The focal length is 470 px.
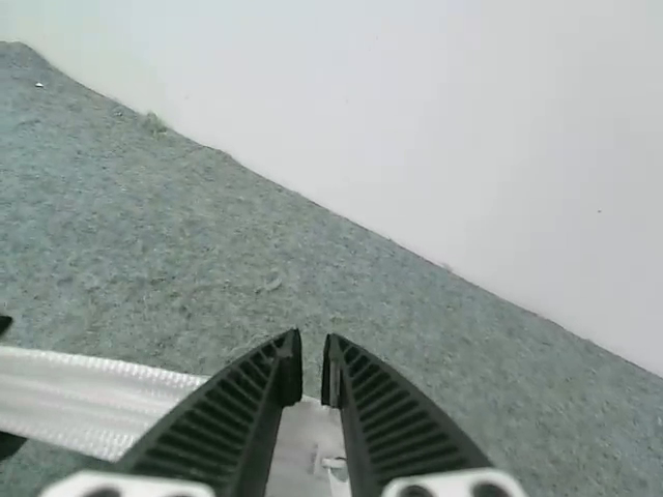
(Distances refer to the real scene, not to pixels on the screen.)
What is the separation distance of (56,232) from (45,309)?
0.086 m

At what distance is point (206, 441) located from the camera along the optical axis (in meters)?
0.089

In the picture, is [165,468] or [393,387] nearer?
[165,468]

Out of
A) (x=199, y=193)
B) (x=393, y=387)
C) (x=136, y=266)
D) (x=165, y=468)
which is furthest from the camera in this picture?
(x=199, y=193)

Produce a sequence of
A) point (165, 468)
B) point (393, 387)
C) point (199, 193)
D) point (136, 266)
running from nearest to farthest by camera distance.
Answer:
1. point (165, 468)
2. point (393, 387)
3. point (136, 266)
4. point (199, 193)

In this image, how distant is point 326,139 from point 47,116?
12.41 inches

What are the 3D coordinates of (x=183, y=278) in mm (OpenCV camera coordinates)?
(-131, 24, 388)

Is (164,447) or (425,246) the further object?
(425,246)

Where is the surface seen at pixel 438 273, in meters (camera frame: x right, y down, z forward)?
(0.105, 0.027, 0.503)

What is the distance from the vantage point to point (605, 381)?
0.448 m

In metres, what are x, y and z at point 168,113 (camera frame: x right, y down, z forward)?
(-0.216, -0.170, 0.586)

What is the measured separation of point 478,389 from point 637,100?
10.63 inches

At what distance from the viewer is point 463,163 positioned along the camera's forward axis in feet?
1.529

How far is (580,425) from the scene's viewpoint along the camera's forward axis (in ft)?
1.297

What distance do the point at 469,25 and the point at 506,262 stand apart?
0.233 m

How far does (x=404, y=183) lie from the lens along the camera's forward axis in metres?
0.504

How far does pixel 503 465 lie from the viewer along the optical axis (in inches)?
13.44

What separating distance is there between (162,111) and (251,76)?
0.142 metres

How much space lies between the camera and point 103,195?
44.4 centimetres

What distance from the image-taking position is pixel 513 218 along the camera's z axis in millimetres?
470

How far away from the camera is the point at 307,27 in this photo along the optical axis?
47.2 centimetres

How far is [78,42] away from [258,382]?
648mm

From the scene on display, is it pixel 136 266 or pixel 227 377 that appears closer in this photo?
pixel 227 377
